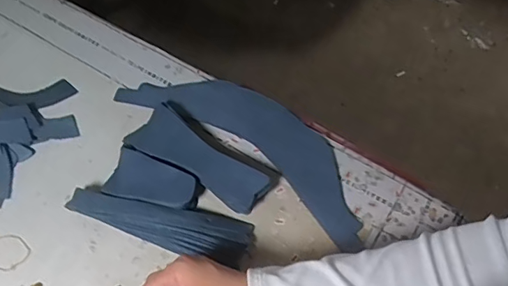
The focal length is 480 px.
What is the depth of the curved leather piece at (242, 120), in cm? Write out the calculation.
Edges: (119, 88), (361, 250)
Real span: about 32.8 cm
Span in pixels = sqrt((361 - 119)^2 + (250 - 88)^2) = 291 px
Depth = focal length * real span / span in pixels = 480 * 32.8 / 291 = 54.1 cm
